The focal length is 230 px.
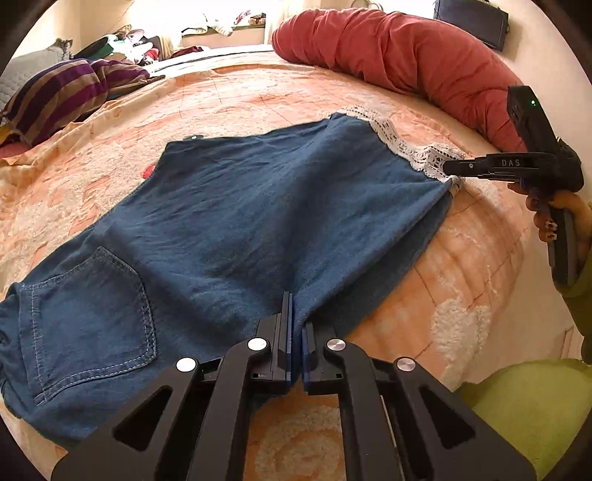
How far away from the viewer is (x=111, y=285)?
0.118 m

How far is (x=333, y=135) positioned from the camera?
0.709ft

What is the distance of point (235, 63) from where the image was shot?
661mm

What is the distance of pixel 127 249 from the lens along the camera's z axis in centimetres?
12.8

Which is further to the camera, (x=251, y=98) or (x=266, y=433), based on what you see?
(x=251, y=98)

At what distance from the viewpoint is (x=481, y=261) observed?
15.8 cm

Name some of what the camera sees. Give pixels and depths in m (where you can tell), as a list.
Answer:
- peach bedspread [259, 96]: 0.385 m
- striped purple cushion [63, 96]
- back pocket [93, 322]
- green garment [525, 407]
- long red bolster [407, 56]

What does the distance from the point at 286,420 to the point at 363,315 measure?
2.92 inches

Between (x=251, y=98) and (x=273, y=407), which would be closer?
(x=273, y=407)

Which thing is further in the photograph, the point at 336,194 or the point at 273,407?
the point at 336,194

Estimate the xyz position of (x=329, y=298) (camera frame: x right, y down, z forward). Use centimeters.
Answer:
(1.9, 2.8, 11.5)

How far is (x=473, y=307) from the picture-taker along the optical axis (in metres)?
0.133

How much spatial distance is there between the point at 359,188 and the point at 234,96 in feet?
1.212

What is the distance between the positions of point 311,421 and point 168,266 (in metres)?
0.123

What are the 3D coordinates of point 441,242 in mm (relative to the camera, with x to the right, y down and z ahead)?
(128, -1, 167)

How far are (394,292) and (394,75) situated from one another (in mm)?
673

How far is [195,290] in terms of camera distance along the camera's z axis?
0.121 metres

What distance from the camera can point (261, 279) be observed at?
133 millimetres
